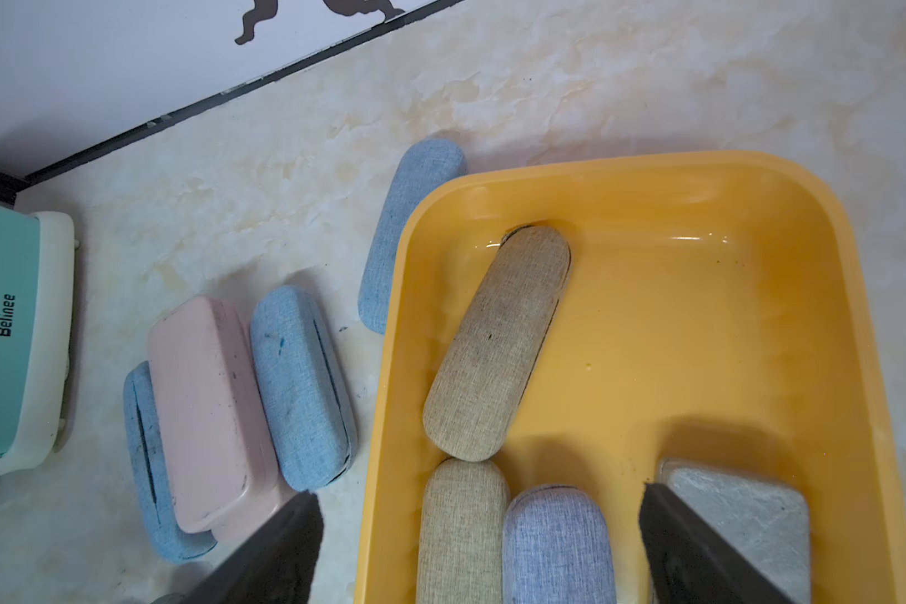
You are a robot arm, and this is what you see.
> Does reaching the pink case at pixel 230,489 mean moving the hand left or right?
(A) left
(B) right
A
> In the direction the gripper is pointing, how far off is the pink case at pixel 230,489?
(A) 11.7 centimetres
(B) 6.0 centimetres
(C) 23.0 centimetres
A
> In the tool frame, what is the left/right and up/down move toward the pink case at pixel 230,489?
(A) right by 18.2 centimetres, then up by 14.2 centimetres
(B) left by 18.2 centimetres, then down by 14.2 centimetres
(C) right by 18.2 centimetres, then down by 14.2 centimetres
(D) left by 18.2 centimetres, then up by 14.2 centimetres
B
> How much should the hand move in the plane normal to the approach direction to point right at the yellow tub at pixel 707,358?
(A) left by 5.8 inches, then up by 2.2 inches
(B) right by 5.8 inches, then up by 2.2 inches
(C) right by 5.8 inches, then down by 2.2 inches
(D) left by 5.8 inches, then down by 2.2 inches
C
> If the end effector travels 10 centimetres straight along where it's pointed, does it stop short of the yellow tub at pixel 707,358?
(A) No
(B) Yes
B
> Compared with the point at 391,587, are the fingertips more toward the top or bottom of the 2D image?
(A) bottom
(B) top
B
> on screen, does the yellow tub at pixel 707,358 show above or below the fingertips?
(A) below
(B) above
B
